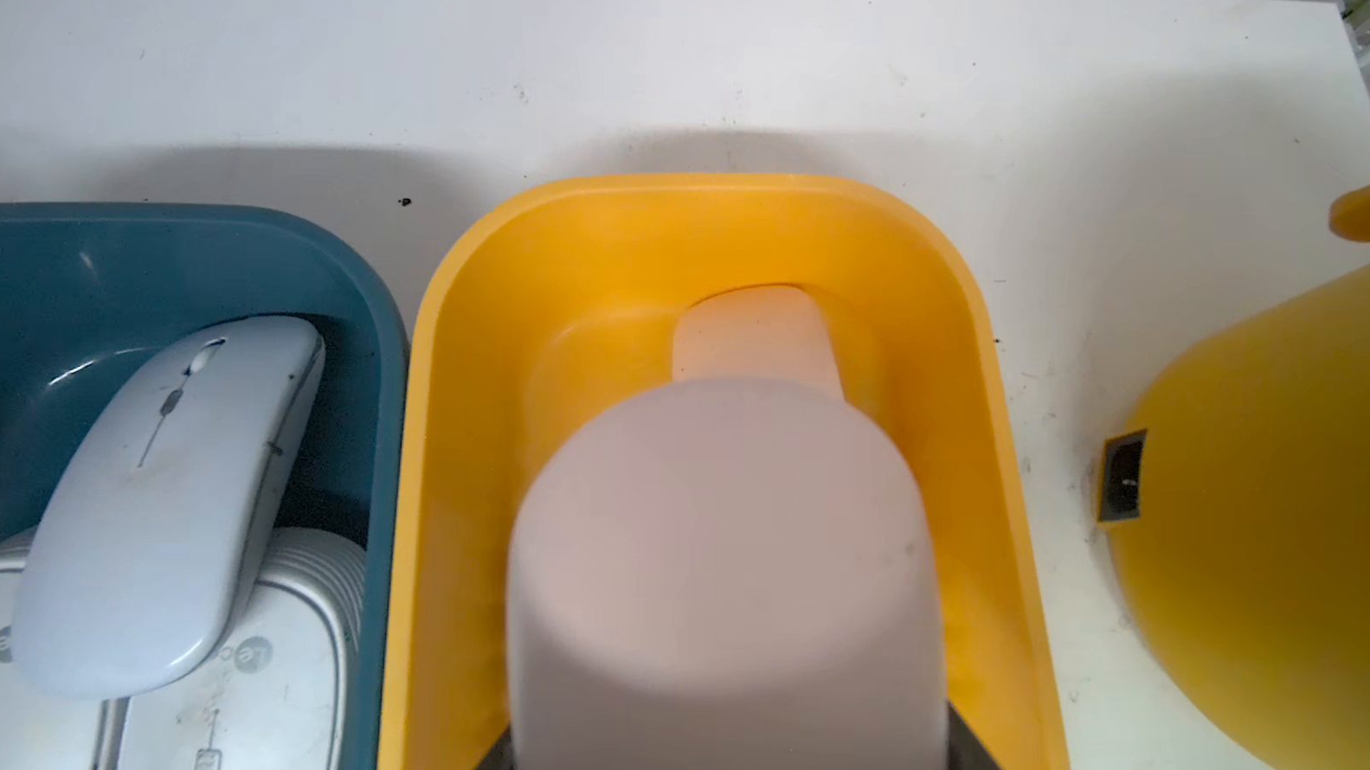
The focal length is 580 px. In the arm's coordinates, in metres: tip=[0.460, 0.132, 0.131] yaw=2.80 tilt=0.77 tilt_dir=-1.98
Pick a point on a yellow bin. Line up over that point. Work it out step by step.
Yellow bin: pixel (562, 292)
Going straight down, the gripper lands at: (720, 651)
Error right in the picture ≈ -0.059 m
Error up in the picture ≈ 0.112 m
Picture right, in the arm's axes = (cos(yaw), sin(yaw)) = (cos(2.80), sin(2.80)) = (-0.942, 0.335)
Picture up, in the arm's axes = (-sin(yaw), cos(yaw)) = (-0.335, -0.942)
Move = error right × picture right + error up × picture up = -0.059 × (-0.942, 0.335) + 0.112 × (-0.335, -0.942) = (0.018, -0.125) m
Goal = tip + move = (0.460, 0.132) + (0.018, -0.125) = (0.478, 0.007) m
Length of the move = √(0.018² + (-0.125)²) = 0.126 m
Lined up to begin with (within 0.02 m)? 0.126 ≥ 0.02, so no
